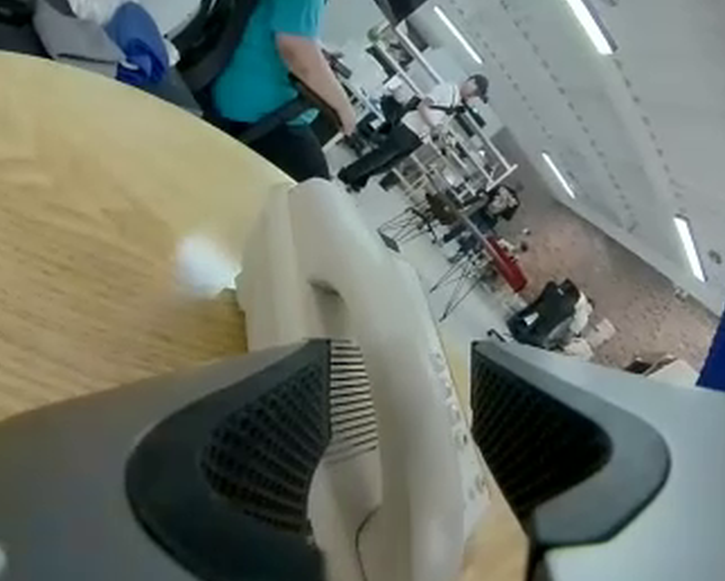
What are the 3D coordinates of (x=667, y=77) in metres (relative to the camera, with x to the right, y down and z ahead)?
(2.558, -1.579, 1.771)

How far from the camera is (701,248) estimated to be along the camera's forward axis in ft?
9.553

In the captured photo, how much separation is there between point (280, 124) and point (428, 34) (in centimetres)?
430.1

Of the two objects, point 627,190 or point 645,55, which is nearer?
point 645,55

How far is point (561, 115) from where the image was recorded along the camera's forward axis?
12.205ft

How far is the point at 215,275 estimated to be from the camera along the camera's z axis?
0.199 metres

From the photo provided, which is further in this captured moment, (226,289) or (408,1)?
(408,1)

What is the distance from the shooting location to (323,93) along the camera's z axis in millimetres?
861

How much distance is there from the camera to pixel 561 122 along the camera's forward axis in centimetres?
382.0

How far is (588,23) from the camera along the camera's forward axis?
5.485 feet

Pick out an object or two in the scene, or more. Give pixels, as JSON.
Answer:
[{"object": "handset", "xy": [410, 395]}]

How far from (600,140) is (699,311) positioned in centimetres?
262.2

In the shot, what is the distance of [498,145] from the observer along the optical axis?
4.126m

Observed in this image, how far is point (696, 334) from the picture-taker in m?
3.222

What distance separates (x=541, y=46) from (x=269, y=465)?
4585 millimetres

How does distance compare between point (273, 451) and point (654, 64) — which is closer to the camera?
point (273, 451)

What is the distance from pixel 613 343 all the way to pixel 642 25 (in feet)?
12.885

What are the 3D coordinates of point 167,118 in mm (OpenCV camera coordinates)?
(-171, -135, 244)
